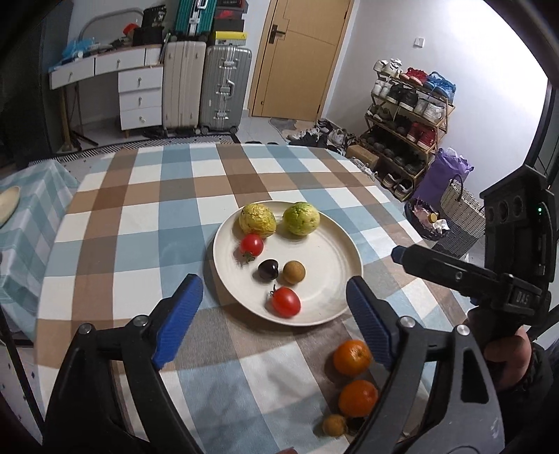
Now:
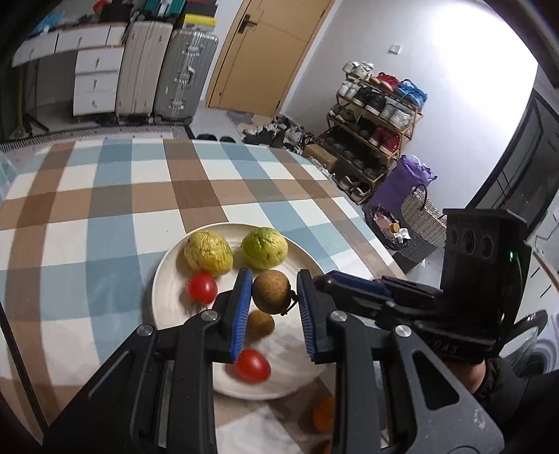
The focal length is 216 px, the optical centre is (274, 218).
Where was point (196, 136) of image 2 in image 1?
[243, 143]
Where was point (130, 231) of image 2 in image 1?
[195, 209]
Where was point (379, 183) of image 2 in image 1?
[421, 179]
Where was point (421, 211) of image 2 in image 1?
[458, 202]
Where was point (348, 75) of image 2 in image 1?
[379, 74]
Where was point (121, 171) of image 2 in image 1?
[183, 169]
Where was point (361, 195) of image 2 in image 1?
[404, 191]
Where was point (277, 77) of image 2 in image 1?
[314, 82]
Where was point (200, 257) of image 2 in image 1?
[250, 220]
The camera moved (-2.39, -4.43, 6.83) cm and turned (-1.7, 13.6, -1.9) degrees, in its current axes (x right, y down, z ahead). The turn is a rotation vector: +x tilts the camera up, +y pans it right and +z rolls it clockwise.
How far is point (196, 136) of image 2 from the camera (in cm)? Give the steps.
Same point in image 1: (243, 143)
Lens distortion: too large to triangulate
Estimated depth ~ 141.9 cm
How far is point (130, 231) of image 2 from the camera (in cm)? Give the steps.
Same point in image 1: (195, 209)
Lens distortion: too large to triangulate
Estimated depth ~ 21.9 cm
